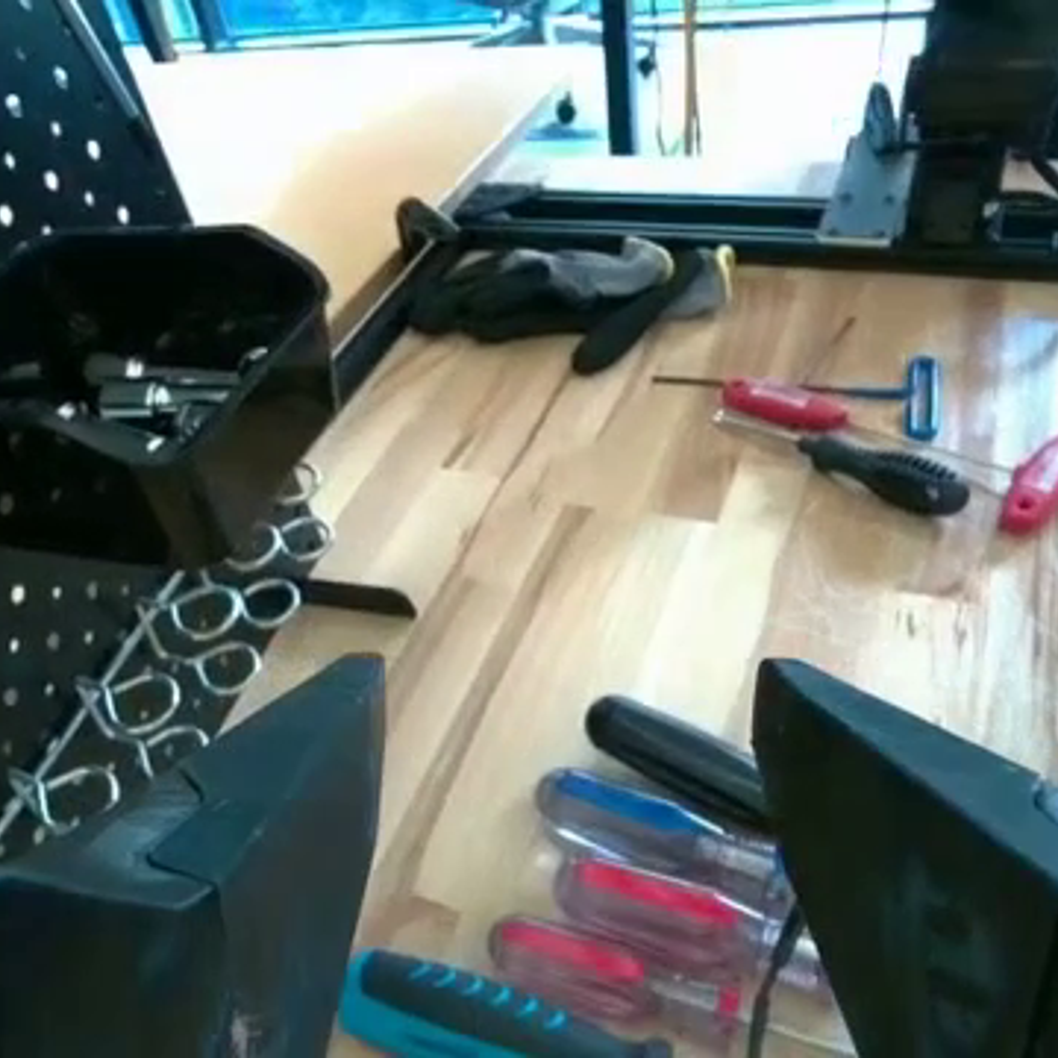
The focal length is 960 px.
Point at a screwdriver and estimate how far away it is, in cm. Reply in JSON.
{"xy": [915, 483], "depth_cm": 50.4}
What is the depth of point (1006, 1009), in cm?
6.2
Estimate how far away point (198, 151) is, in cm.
113.6
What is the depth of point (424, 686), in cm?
48.3
